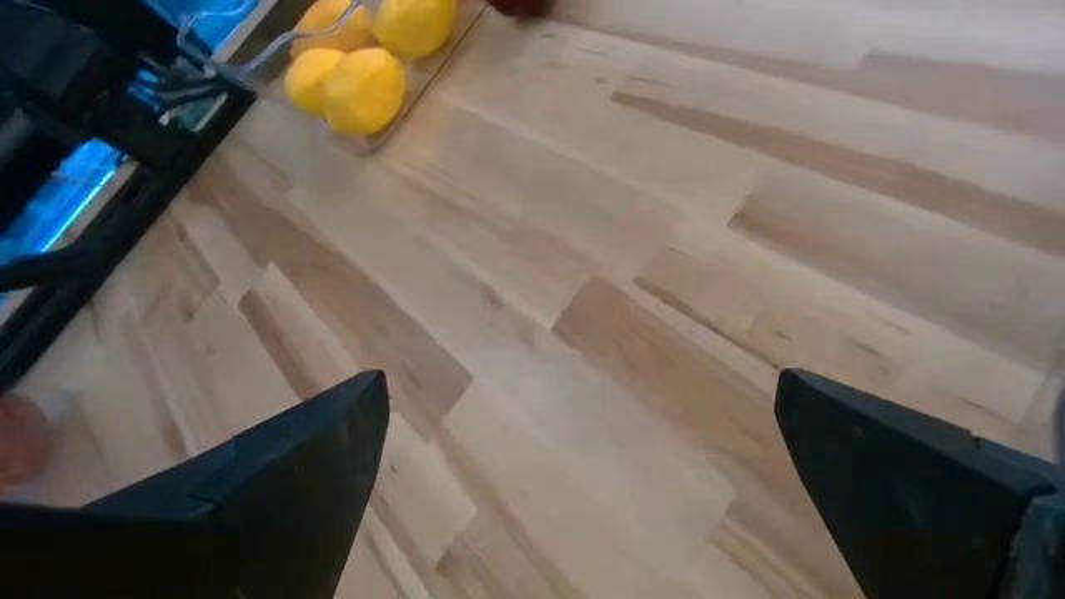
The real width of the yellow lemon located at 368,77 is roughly 58 mm.
